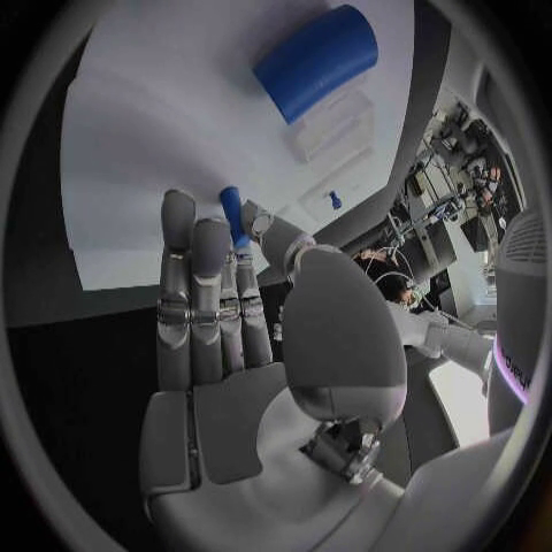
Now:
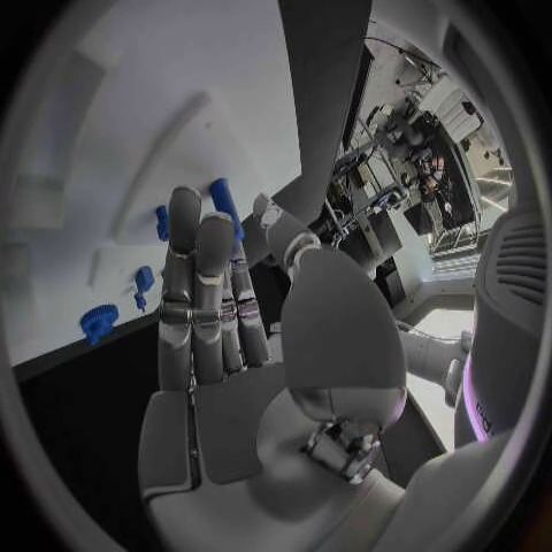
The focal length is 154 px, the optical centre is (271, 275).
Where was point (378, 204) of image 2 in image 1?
[435, 213]
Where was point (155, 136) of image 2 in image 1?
[351, 158]
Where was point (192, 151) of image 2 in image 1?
[356, 168]
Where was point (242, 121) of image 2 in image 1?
[376, 158]
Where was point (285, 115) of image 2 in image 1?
[391, 156]
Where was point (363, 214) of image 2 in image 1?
[421, 223]
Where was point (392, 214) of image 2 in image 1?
[449, 225]
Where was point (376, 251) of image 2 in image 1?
[432, 261]
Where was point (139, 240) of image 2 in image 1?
[308, 207]
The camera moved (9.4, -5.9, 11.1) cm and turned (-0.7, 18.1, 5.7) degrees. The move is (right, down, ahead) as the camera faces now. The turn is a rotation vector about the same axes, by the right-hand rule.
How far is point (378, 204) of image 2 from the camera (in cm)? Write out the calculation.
Same point in image 1: (435, 213)
Lens distortion: too large to triangulate
Depth ≈ 108.7 cm
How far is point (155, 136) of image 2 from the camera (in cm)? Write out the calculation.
Same point in image 1: (351, 158)
Lens distortion: too large to triangulate
Depth ≈ 5.6 cm
